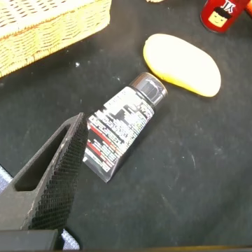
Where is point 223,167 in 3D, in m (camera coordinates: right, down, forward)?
(0.134, 0.058, 0.299)

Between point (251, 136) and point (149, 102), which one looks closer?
point (149, 102)

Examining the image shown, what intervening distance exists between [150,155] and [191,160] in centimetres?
5.8

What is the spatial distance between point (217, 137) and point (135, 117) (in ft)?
0.433

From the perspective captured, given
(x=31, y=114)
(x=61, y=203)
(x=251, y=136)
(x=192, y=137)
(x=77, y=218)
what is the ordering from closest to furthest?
(x=61, y=203)
(x=77, y=218)
(x=31, y=114)
(x=192, y=137)
(x=251, y=136)

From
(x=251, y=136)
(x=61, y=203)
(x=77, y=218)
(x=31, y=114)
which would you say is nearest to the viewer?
(x=61, y=203)

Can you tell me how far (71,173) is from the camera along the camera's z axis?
0.331ft

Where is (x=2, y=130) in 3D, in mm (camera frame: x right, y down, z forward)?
(-134, 5, 263)

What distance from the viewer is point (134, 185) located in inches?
10.63

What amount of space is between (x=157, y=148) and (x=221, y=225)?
0.413 feet

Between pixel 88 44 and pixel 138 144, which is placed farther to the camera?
pixel 88 44

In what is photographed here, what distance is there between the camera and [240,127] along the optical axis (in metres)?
0.326

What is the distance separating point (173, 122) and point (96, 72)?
123 millimetres

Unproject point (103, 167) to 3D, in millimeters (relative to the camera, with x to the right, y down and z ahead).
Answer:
(-24, 48, 264)

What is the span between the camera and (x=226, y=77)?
1.155ft

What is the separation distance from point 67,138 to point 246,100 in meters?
0.331

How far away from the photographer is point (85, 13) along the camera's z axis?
0.284 m

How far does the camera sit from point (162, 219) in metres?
0.263

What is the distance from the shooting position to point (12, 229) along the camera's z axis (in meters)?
0.067

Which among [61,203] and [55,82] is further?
[55,82]

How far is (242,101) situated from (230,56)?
8.5 centimetres

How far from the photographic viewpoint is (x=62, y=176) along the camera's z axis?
0.091m

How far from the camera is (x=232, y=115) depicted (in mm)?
330
